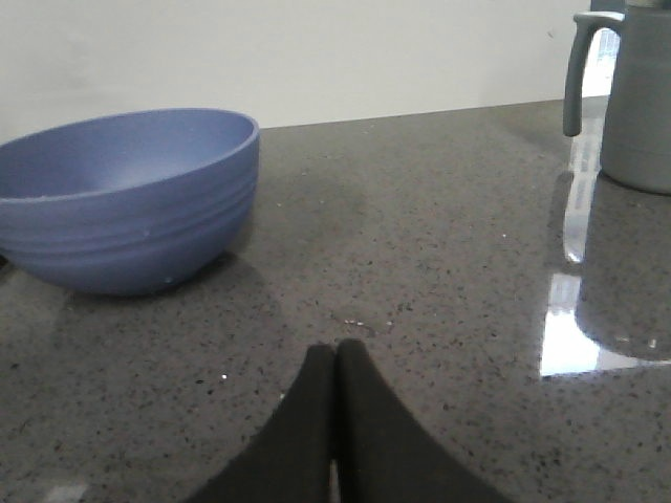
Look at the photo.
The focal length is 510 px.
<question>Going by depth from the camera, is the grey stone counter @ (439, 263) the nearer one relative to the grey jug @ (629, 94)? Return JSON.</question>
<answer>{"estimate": true}</answer>
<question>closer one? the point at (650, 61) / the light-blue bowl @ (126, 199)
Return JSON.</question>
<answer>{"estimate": "light-blue bowl @ (126, 199)"}</answer>
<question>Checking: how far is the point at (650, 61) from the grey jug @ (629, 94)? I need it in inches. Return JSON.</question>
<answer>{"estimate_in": 1.0}</answer>
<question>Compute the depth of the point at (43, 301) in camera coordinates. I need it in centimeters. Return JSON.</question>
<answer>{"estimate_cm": 27.6}</answer>
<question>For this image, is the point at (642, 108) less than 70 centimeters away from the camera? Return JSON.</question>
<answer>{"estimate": true}</answer>
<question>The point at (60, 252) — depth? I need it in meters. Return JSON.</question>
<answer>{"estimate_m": 0.217}</answer>
